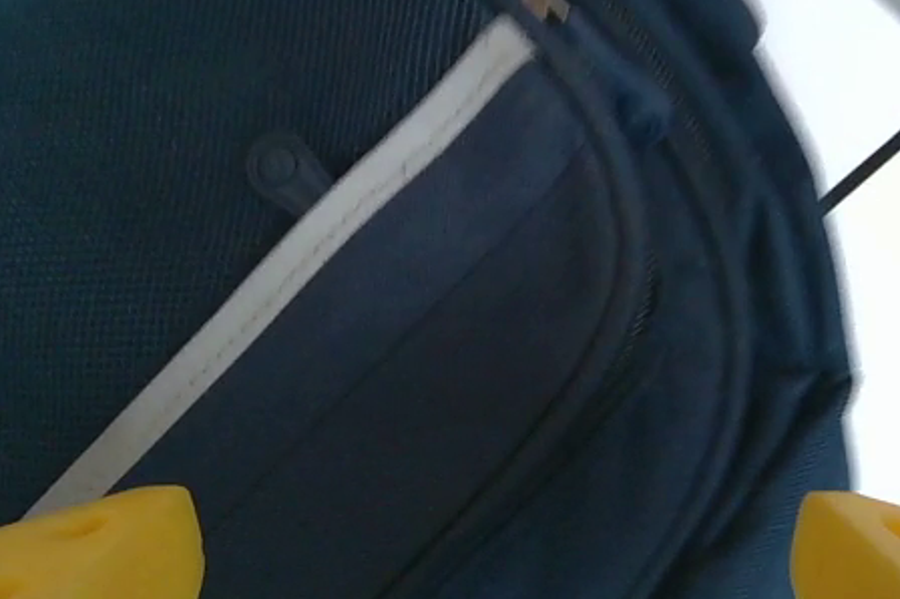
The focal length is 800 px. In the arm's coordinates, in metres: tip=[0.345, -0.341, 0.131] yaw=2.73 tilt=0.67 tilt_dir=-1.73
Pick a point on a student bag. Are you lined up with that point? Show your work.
Student bag: at (350, 354)
Where the gripper would land if lowered vertically: (543, 487)
Gap right in the image ≈ -0.032 m
Gap up in the image ≈ 0.022 m
Image right, in the arm's axes = (cos(yaw), sin(yaw)) = (cos(2.73), sin(2.73)) = (-0.916, 0.400)
Image up, in the arm's axes = (-sin(yaw), cos(yaw)) = (-0.400, -0.916)
Move = gap right * image right + gap up * image up = -0.032 * (-0.916, 0.400) + 0.022 * (-0.400, -0.916) = (0.021, -0.033) m
New position = tip + move = (0.345, -0.341) + (0.021, -0.033) = (0.366, -0.374) m
Length of the move = sqrt(0.021^2 + (-0.033)^2) = 0.039 m
Lined up (within 0.02 m)? 0.039 >= 0.02, so no
